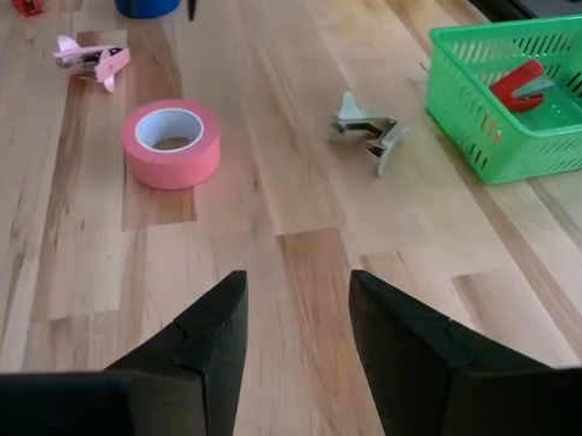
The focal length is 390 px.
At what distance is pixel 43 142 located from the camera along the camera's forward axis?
260 mm

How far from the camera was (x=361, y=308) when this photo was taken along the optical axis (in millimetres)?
95

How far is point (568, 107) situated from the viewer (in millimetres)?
327

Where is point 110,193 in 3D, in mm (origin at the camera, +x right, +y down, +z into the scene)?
(-113, -16, 239)

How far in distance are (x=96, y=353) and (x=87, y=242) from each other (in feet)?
0.215

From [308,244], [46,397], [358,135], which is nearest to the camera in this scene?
[46,397]

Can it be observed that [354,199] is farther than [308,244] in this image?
Yes

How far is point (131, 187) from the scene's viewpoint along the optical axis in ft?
0.797

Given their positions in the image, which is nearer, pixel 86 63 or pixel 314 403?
pixel 314 403

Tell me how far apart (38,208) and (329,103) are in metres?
0.218

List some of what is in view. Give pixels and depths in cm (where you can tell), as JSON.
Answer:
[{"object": "pink tape roll", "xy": [170, 143]}, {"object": "red stapler", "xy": [521, 84], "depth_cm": 29.8}, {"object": "grey staple remover", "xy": [369, 128], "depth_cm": 27.4}]

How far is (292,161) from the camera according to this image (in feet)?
0.884

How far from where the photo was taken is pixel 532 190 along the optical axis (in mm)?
272

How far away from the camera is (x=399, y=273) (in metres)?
0.225

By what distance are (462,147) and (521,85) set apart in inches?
2.84

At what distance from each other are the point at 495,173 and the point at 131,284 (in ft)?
0.758

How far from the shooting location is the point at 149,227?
227 mm

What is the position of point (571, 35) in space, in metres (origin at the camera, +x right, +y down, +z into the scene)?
(0.213, -0.139, 0.311)
